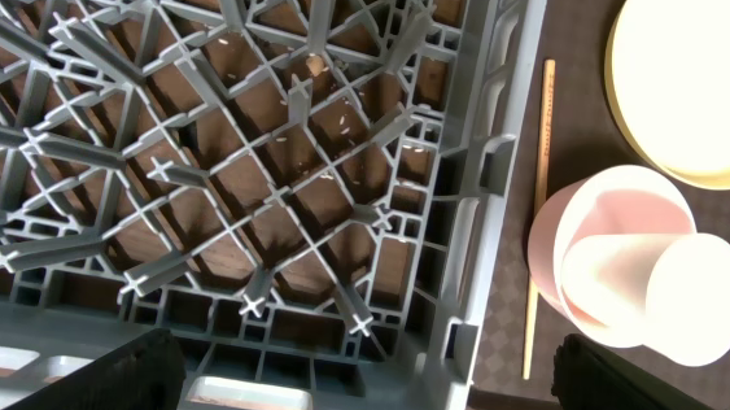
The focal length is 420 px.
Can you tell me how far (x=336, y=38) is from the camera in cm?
28.7

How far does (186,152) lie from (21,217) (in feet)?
0.327

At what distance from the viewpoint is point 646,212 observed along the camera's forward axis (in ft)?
0.990

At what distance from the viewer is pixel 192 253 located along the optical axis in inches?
10.37

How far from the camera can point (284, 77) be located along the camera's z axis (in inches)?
11.25

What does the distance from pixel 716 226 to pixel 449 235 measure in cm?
25.7

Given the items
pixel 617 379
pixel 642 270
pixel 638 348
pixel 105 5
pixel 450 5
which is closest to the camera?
pixel 617 379

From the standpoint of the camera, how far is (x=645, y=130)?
32.6cm

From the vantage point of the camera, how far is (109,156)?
0.812 ft

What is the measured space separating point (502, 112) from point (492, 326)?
0.167 m

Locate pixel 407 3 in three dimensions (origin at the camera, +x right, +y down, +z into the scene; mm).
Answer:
(29, -138, 287)

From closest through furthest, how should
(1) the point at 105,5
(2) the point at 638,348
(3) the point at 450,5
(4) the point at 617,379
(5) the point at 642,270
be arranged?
(4) the point at 617,379, (5) the point at 642,270, (1) the point at 105,5, (3) the point at 450,5, (2) the point at 638,348

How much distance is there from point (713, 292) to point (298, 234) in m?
0.253

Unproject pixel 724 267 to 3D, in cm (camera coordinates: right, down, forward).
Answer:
(20.7, 3.6, 23.8)

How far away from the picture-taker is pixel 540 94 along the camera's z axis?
0.314 metres

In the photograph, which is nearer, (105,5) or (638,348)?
(105,5)

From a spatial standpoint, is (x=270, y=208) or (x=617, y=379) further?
(x=270, y=208)

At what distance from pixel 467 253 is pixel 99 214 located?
220 mm

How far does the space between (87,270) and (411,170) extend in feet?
0.710

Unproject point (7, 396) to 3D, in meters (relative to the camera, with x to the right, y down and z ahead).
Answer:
(-0.151, 0.081, 0.178)

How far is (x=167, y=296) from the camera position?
26.6 cm

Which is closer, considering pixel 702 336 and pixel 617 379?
pixel 617 379

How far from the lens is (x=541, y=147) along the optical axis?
1.032 feet
